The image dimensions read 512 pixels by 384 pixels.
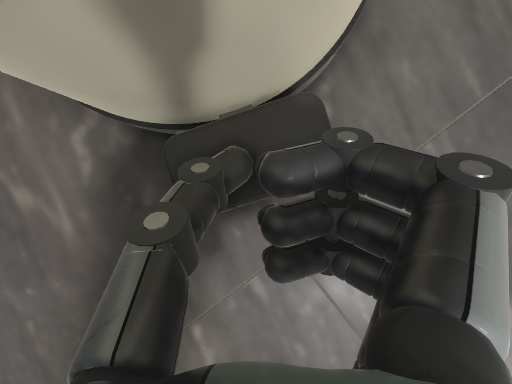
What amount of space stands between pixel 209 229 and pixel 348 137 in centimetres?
13.7

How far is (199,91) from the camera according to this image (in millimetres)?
112

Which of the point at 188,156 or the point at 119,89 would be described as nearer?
the point at 119,89

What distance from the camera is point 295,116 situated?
150mm

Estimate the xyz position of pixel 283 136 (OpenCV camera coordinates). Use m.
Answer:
(0.015, -0.030, 0.151)

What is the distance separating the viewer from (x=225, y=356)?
0.681 ft

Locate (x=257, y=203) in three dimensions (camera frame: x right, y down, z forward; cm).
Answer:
(0.1, 0.8, 19.8)

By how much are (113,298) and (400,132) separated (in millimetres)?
195

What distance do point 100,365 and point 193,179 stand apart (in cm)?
6.9

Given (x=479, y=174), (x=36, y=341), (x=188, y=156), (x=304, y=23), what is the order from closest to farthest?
(x=479, y=174)
(x=304, y=23)
(x=188, y=156)
(x=36, y=341)

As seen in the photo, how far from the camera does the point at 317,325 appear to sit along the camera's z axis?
20.3 cm

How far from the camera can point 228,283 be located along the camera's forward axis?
0.203 meters

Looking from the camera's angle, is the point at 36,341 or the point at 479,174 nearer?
the point at 479,174

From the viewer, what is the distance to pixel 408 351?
3.8 centimetres

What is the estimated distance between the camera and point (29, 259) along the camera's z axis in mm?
207

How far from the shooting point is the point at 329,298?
0.202 metres

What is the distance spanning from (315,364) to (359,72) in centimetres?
21.2

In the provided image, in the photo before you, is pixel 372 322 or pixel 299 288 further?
pixel 299 288

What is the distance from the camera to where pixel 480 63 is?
186mm

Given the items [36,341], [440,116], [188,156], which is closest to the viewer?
[188,156]

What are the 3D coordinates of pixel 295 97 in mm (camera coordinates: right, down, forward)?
(21, -51, 149)

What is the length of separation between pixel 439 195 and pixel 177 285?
0.232 feet
